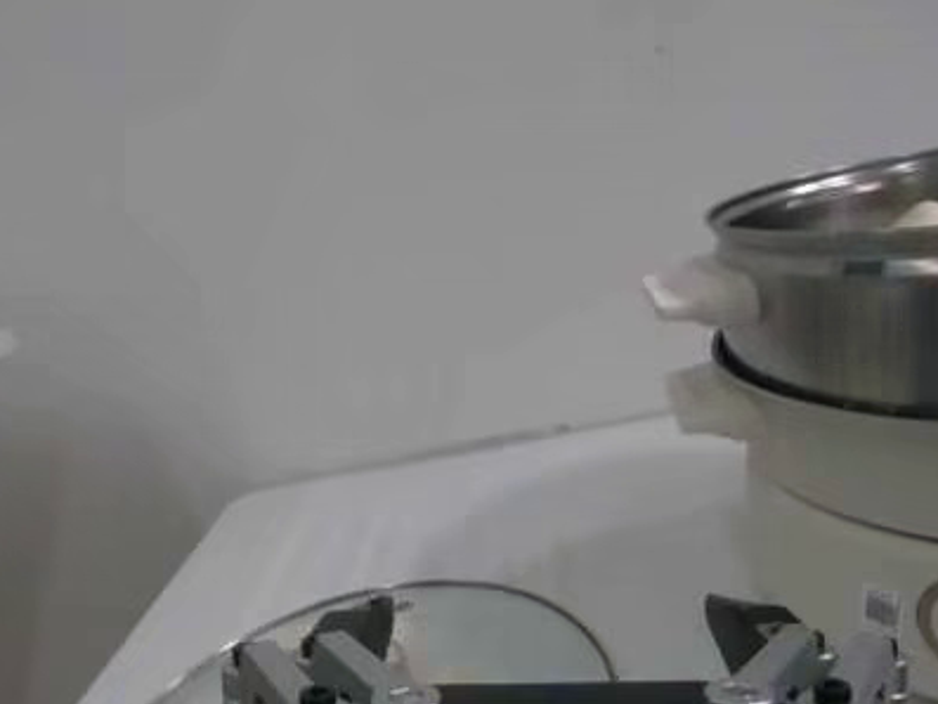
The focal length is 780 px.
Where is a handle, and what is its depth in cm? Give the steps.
Pixel: (700, 291)
Endpoints: (643, 290), (757, 290)
Span in pixels = 757 - 643 = 114 px
True span ≈ 5.6 cm
Depth = focal length × true span / span in pixels = 780 × 5.6 / 114 = 38.3 cm
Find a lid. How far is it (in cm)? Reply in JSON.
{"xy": [480, 634], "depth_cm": 47.2}
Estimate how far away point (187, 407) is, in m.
0.752
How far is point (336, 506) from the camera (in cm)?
69.8
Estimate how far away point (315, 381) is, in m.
0.745
